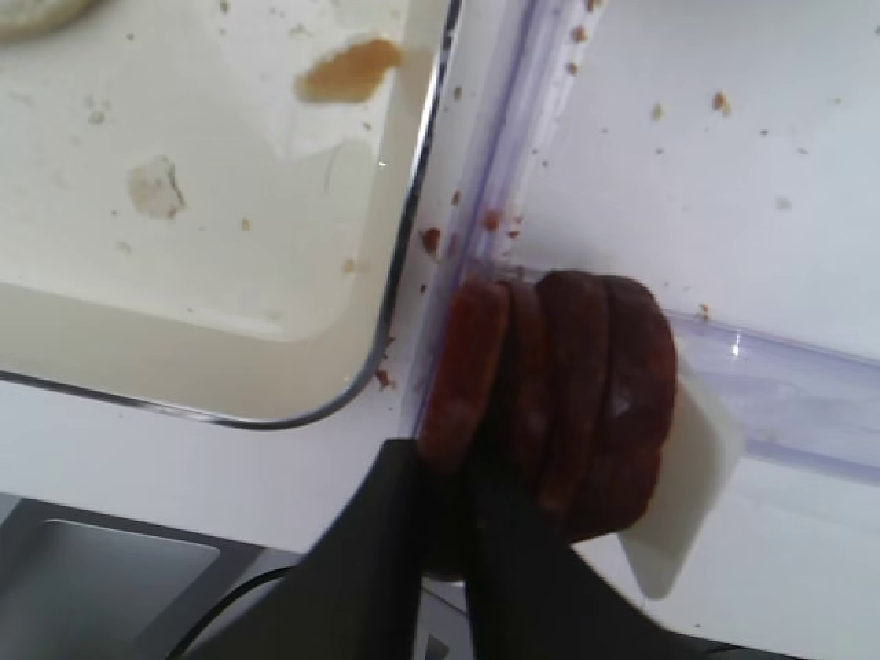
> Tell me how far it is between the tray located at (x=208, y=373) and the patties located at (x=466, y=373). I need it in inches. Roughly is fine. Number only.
3
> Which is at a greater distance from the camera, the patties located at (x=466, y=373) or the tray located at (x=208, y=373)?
tray
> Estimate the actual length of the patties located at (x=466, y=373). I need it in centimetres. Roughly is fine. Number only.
3
